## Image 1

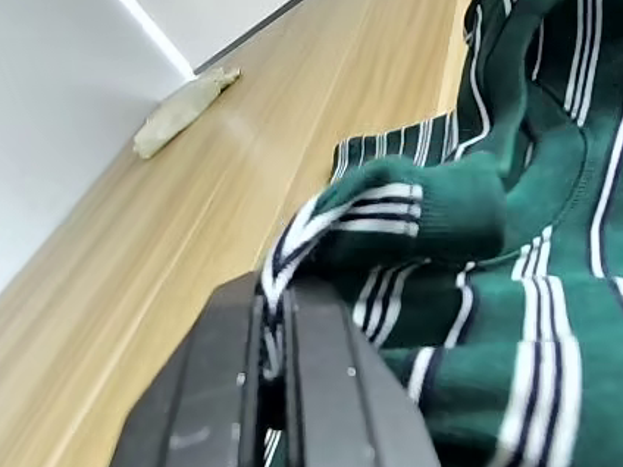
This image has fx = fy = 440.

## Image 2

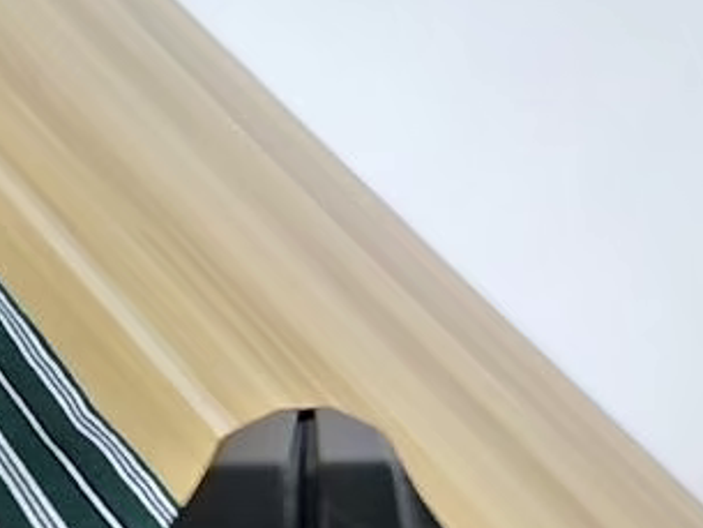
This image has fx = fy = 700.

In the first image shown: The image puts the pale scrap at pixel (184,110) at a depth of 76 cm.
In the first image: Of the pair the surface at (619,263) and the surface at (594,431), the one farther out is the surface at (619,263).
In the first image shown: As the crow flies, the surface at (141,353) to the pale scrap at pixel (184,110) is 54 cm.
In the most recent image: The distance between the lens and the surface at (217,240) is 40 cm.
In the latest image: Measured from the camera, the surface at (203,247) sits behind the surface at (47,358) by 15 cm.
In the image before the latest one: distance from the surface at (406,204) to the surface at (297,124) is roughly 40 cm
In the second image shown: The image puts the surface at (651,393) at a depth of 60 cm.
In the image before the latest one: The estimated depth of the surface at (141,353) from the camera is 34 cm.
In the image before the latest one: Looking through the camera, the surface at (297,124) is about 47 cm away.
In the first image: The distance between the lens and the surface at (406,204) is 9 cm.
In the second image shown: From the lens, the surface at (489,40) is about 62 cm away.
